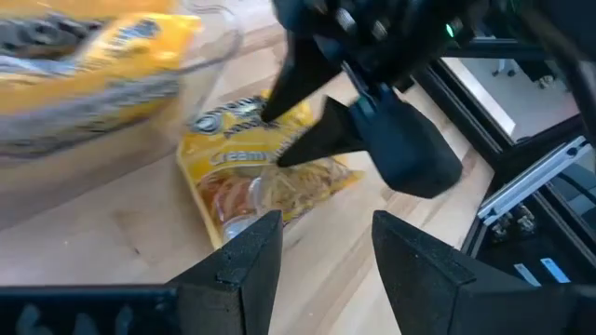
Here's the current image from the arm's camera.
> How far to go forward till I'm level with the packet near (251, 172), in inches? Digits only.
3.9
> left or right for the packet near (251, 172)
left
